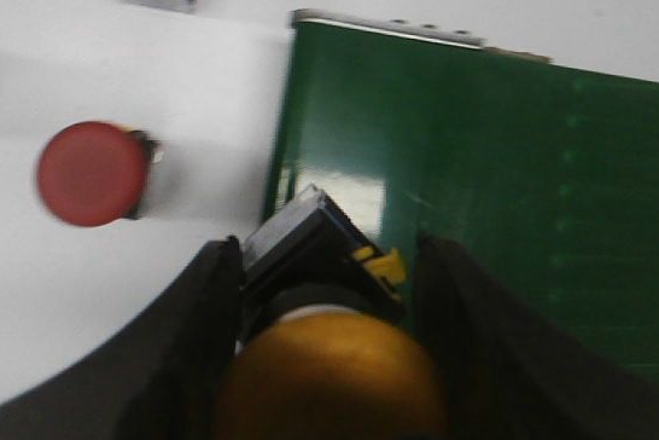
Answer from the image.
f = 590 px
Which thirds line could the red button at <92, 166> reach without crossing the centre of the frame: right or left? left
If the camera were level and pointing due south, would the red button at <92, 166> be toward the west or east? east
